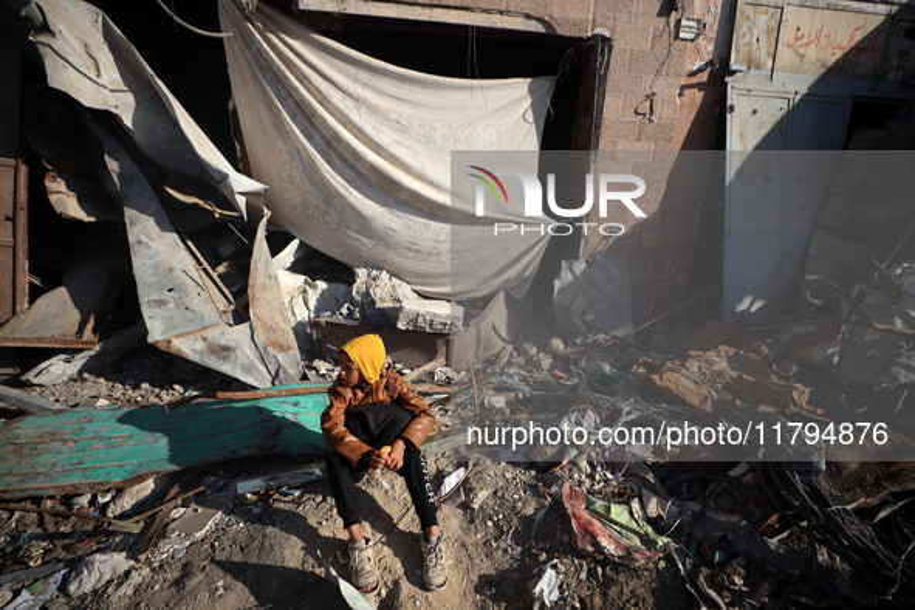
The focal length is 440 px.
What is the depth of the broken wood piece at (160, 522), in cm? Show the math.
Edges: (180, 485), (136, 558)
True size ~ 41.1 cm
Size in the image = sqrt((180 - 136)**2 + (558 - 485)**2) = 85 px
Depth = focal length * true size / size in the image = 440 * 41.1 / 85 = 212.8 cm
